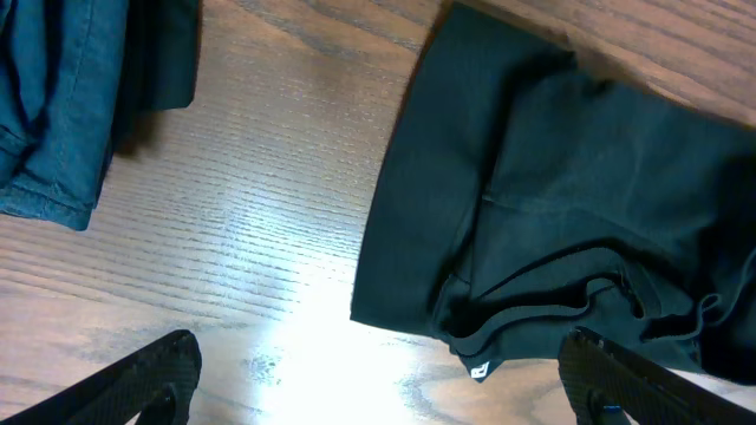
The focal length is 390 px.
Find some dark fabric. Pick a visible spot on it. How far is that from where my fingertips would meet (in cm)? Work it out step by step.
Where the fingertips would meet: pixel (376, 349), depth ≈ 9.5 cm
Dark fabric: pixel (562, 211), depth ≈ 25.7 cm
Ahead = object depth - fingertip depth = 25.7 - 9.5 = 16.2 cm
Right of the fingertips ≈ 12.4 cm
Down from the fingertips ≈ -3.5 cm
Straight-line distance = √(ahead² + right² + down²) = √(16.2² + 12.4² + (-3.5)²) = 20.7 cm
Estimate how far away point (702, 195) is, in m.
0.27
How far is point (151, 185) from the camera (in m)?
0.23
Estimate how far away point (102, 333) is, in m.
0.26
